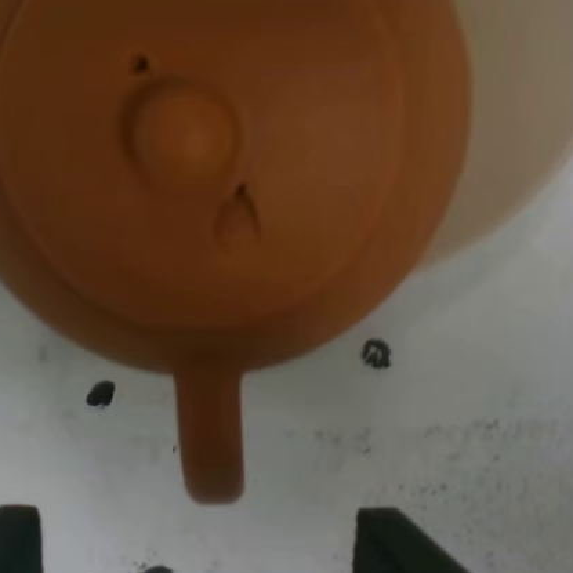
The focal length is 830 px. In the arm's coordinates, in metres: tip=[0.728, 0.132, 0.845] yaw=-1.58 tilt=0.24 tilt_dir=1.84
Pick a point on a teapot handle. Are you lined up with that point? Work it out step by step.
Teapot handle: pixel (210, 438)
Spot straight below the gripper: (227, 455)
Error right in the picture ≈ -0.003 m
Error up in the picture ≈ 0.003 m
Picture right, in the arm's axes = (cos(yaw), sin(yaw)) = (cos(-1.58), sin(-1.58)) = (-0.009, -1.000)
Picture up, in the arm's axes = (-sin(yaw), cos(yaw)) = (1.000, -0.009)
Move = error right × picture right + error up × picture up = -0.003 × (-0.009, -1.000) + 0.003 × (1.000, -0.009) = (0.003, 0.003) m
Target = tip + move = (0.728, 0.132) + (0.003, 0.003) = (0.731, 0.135) m
Distance to move = √(0.003² + 0.003²) = 0.004 m
Lined up (within 0.02 m)? 0.004 < 0.02, so yes
